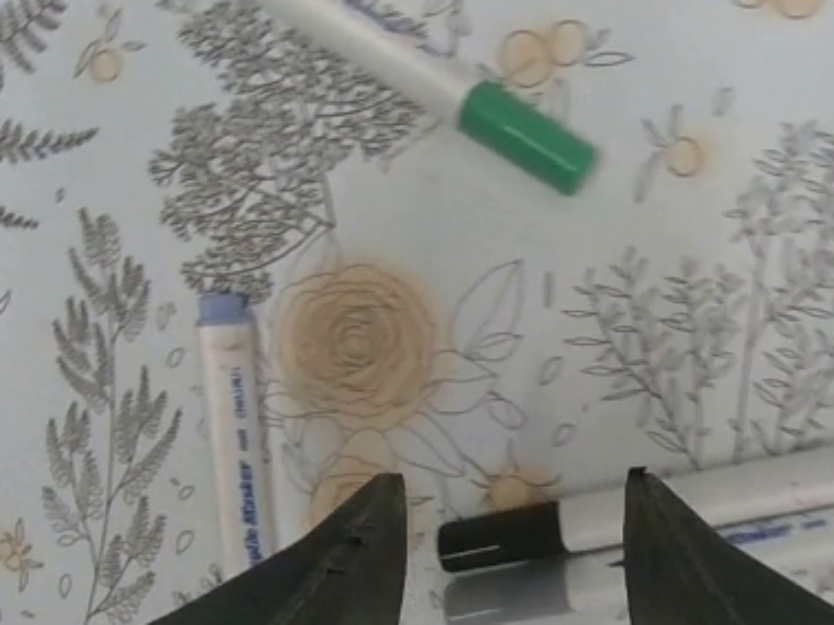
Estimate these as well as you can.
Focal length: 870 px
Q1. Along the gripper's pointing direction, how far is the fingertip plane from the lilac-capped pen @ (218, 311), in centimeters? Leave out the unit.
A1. 6.3

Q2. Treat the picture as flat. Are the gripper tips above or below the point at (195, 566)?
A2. above

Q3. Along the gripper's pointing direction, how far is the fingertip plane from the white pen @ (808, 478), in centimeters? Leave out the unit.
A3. 2.6

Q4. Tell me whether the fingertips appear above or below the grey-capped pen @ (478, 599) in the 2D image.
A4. above

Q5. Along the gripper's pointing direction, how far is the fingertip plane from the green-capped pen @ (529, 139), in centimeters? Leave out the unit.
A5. 8.1

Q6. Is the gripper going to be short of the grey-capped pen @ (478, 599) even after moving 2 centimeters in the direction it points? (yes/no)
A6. no

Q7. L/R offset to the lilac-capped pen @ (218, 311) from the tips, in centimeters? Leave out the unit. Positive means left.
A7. 7.1

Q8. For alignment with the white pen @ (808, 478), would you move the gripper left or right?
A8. right

